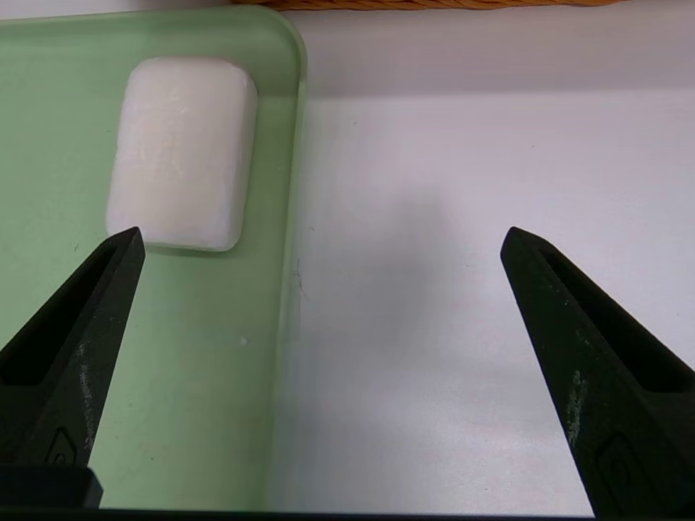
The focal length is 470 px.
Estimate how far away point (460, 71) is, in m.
0.223
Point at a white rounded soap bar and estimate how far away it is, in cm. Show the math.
Pixel: (178, 189)
Endpoints: (170, 246), (196, 57)
Span in pixels = √((196 - 170)² + (246 - 57)²) = 191 px
Actual span ≈ 8.5 cm
Distance = focal length × actual span / span in pixels = 470 × 8.5 / 191 = 20.9 cm
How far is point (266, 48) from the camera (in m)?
0.241
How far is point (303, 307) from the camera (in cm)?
21.8
